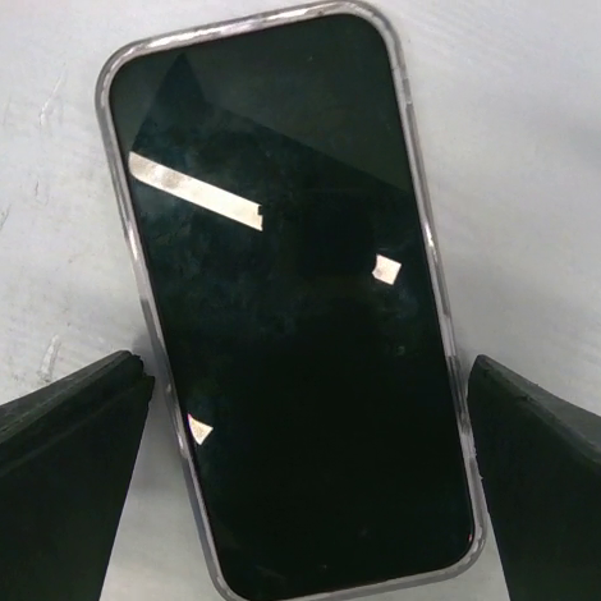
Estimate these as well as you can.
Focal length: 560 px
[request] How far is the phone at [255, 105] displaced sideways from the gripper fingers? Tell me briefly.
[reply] Roughly 1.2 centimetres to the left.
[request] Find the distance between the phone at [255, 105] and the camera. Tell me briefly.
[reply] I'd say 13.9 centimetres.
